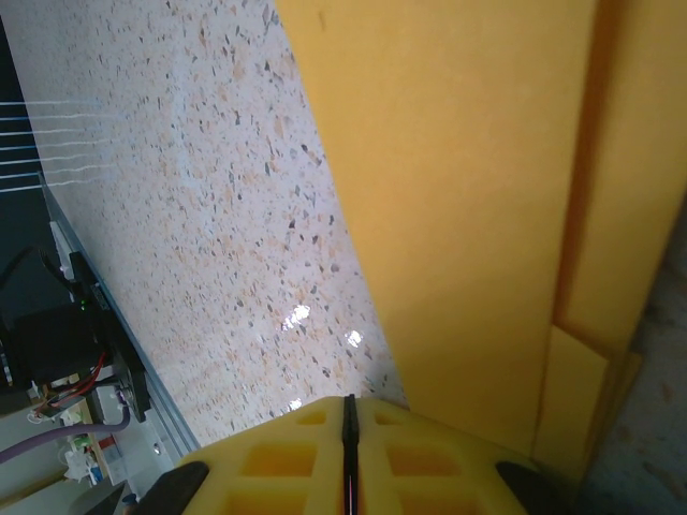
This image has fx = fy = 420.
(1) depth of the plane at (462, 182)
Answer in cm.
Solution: Its depth is about 5.8 cm.
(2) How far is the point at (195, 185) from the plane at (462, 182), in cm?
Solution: I'd say 10.8 cm.
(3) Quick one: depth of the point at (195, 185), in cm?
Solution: Roughly 14.2 cm from the viewpoint.
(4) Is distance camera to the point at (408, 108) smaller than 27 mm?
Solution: no
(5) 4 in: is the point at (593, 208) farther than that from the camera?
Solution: no
